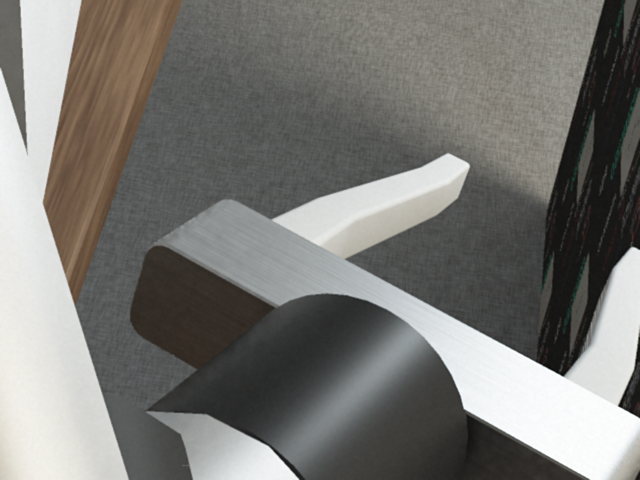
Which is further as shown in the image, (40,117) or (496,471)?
(40,117)

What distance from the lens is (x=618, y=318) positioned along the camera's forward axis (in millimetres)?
482

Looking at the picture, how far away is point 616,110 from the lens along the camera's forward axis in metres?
1.288

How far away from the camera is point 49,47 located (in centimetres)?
69.2

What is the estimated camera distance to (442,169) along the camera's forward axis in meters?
0.535

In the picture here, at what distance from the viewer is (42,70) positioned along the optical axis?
0.673 meters

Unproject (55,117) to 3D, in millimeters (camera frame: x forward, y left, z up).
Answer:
(736, 122, 57)

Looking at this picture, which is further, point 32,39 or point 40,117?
point 40,117

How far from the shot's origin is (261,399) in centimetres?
35.4

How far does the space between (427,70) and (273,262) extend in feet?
4.702

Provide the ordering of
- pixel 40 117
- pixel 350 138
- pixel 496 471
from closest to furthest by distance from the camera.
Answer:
pixel 496 471, pixel 40 117, pixel 350 138

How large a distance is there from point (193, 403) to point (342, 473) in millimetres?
36

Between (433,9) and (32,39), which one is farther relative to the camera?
(433,9)

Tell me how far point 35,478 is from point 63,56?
497 millimetres

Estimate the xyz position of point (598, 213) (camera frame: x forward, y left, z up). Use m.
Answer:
(1.289, -0.225, 0.021)

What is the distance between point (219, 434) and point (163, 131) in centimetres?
141.1

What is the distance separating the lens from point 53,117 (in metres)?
0.728

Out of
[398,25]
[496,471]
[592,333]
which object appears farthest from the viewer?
[398,25]

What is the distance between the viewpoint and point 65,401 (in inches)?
11.19

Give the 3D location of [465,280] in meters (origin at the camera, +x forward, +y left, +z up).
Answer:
(1.618, -0.148, -0.041)

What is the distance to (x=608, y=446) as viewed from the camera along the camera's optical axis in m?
0.409

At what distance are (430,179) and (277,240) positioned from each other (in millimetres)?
94

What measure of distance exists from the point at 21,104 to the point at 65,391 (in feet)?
1.174
